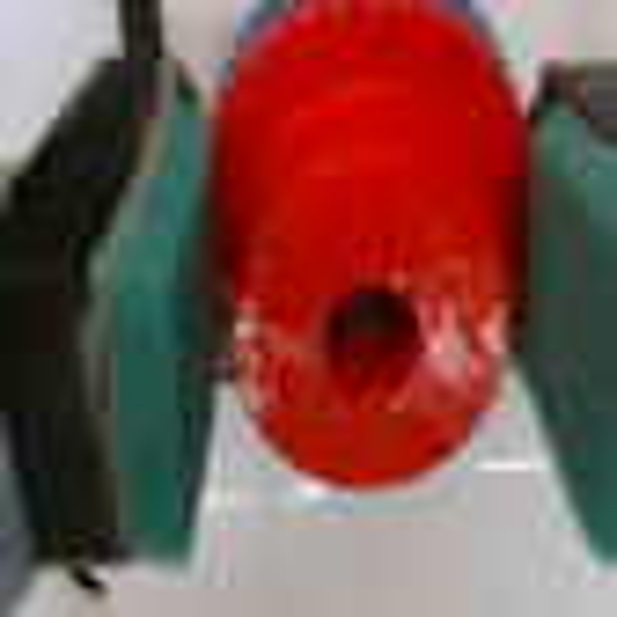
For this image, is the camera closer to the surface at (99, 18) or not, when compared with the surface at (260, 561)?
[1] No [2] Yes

2

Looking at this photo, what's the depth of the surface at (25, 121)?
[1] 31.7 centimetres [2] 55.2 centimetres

1

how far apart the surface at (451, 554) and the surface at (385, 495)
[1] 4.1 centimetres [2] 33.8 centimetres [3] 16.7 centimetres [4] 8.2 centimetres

4

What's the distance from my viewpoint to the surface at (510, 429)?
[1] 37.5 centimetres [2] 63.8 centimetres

1

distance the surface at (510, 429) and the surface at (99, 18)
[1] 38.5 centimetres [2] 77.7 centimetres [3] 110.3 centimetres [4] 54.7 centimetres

1

